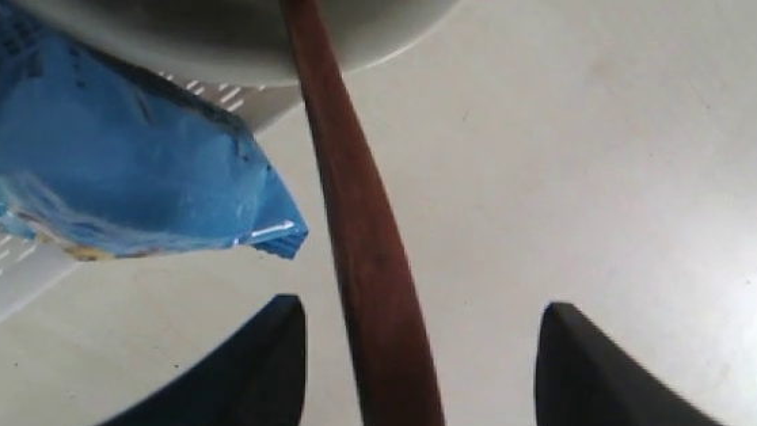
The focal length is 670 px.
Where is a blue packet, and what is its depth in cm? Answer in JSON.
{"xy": [110, 166], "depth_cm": 11.0}
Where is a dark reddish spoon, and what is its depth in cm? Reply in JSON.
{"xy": [366, 288], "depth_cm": 11.5}
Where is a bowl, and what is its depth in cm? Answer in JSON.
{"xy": [380, 3], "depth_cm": 13.9}
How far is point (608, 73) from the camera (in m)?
0.281
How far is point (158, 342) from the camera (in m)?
0.279
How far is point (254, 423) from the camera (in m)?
0.089
